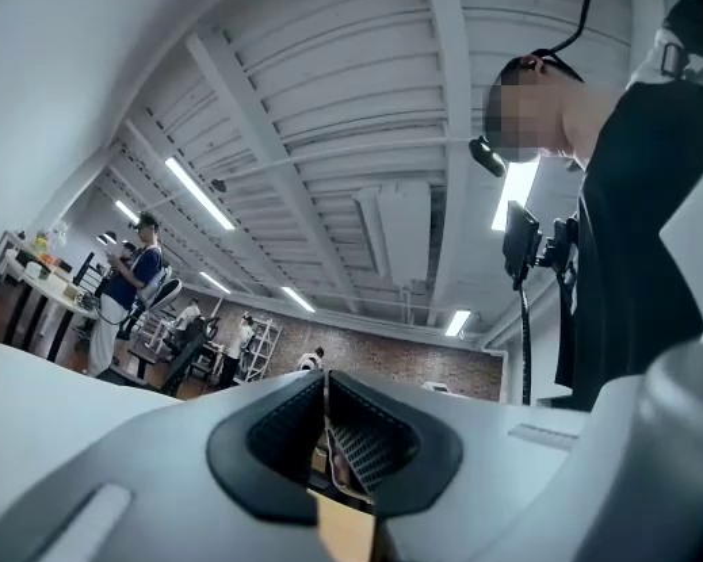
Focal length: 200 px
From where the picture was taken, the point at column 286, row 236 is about 3.5 m away.
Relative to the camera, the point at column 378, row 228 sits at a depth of 2.3 m.
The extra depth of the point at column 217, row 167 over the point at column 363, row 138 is 0.6 m.
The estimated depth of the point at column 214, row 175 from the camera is 2.4 m.
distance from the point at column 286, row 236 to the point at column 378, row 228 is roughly 1.9 m
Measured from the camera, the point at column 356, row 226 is 2.8 m away.
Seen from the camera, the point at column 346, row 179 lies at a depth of 2.2 m.
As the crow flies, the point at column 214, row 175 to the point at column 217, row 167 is 0.2 m.
